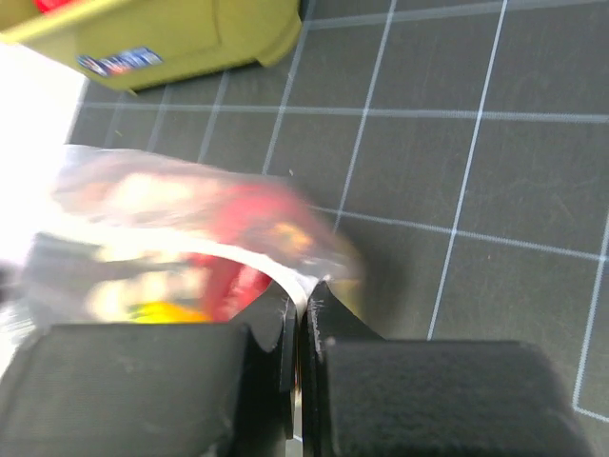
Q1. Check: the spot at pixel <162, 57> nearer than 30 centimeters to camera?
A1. no

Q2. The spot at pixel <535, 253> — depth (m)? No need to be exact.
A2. approx. 0.29 meters

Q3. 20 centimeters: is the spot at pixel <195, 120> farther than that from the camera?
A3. yes

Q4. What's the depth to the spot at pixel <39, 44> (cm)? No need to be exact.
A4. approx. 44 centimeters

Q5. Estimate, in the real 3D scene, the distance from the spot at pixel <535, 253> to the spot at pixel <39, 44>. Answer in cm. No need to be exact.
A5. approx. 57 centimeters

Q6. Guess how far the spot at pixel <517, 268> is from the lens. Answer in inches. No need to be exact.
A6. approx. 11 inches

